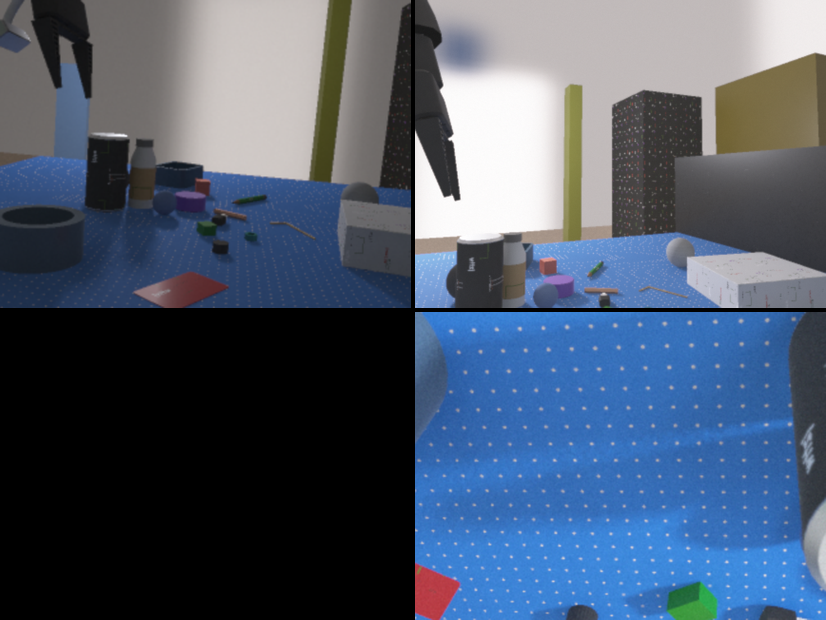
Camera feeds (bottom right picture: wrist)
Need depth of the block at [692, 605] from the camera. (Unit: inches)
Approx. 14.9 in
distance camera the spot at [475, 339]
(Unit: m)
Approx. 0.298 m
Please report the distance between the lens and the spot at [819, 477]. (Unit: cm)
Approx. 18.2 cm
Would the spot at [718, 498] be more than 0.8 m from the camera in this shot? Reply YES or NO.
NO
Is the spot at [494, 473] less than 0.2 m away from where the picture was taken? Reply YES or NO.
NO
